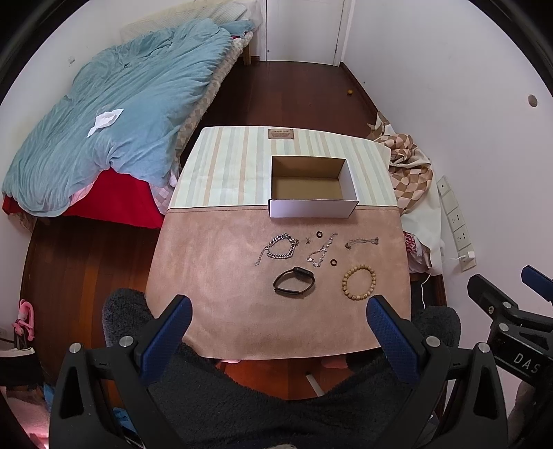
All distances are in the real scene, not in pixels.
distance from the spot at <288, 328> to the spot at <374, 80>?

184.1 cm

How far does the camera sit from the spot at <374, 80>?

125.0 cm

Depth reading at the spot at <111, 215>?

66.5 cm

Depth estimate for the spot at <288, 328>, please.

36.1 cm

